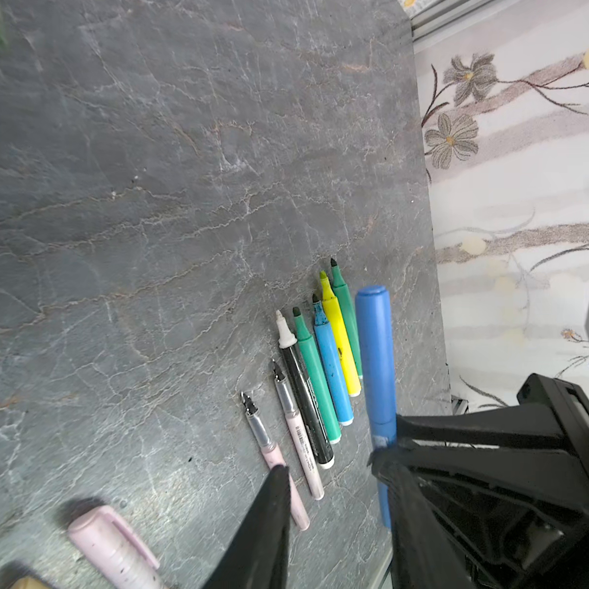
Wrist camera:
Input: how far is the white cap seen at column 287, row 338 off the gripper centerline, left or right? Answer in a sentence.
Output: Measured sideways from the fingers, the position of the white cap seen at column 287, row 338 is 3.9 centimetres left.
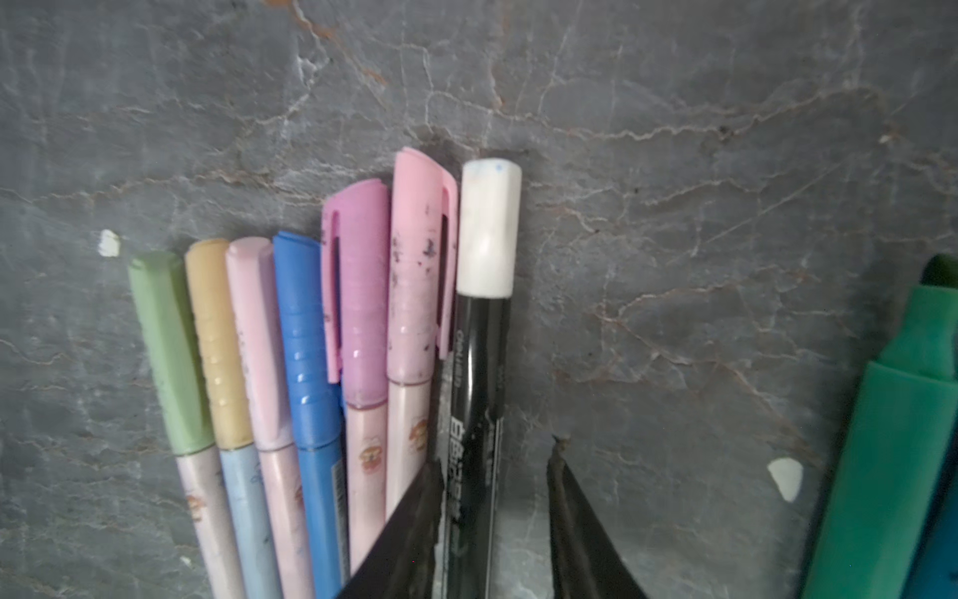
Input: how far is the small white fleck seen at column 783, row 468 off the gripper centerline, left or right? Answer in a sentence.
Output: Measured sideways from the fingers, the position of the small white fleck seen at column 783, row 468 is 8.3 centimetres right.
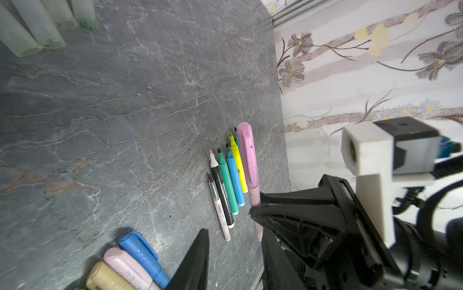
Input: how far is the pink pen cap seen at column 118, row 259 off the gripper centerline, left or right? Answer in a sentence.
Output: Measured sideways from the fingers, the position of the pink pen cap seen at column 118, row 259 is 10.7 centimetres left.
